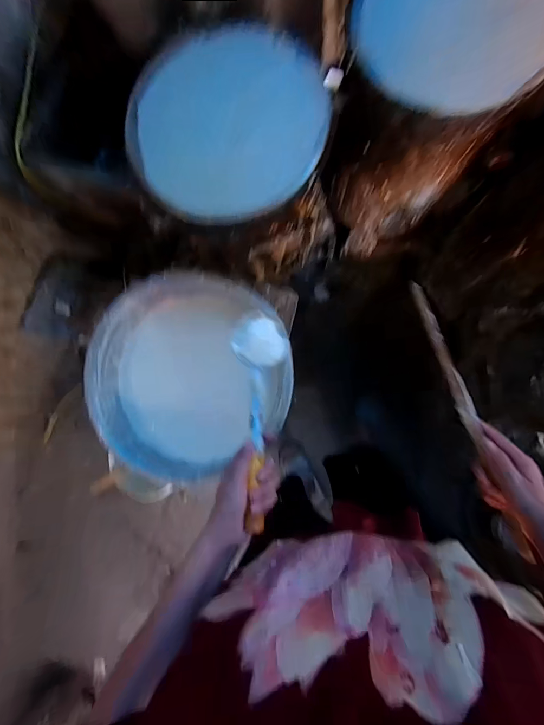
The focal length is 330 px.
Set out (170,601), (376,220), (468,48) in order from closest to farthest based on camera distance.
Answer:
(170,601), (468,48), (376,220)

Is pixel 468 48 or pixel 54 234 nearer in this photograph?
pixel 468 48

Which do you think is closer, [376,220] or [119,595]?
[376,220]

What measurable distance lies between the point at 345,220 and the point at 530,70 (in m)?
0.53

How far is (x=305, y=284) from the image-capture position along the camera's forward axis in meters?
1.39

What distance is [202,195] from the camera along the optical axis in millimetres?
650

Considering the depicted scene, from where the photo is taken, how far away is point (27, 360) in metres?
1.33

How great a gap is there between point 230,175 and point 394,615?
2.340ft

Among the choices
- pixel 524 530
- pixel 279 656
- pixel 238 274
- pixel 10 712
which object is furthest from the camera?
pixel 10 712

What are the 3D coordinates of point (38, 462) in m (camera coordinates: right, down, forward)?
(-1.048, 0.448, 1.494)

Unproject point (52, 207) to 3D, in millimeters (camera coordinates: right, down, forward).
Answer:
(-718, -508, 1092)

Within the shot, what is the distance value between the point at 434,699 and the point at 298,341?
1209 mm

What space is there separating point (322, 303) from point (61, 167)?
1.00m

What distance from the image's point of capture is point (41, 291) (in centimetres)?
126.2

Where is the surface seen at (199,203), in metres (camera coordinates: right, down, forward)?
(-0.141, -0.310, 0.650)

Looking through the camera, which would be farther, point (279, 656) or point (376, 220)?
point (376, 220)

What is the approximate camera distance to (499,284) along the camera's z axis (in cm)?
90.6

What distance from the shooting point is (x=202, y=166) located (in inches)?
25.44

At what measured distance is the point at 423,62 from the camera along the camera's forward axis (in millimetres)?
621

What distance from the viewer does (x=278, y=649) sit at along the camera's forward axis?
10.22 inches

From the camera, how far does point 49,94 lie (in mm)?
879

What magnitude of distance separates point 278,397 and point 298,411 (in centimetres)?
63.9

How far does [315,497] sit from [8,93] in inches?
61.47
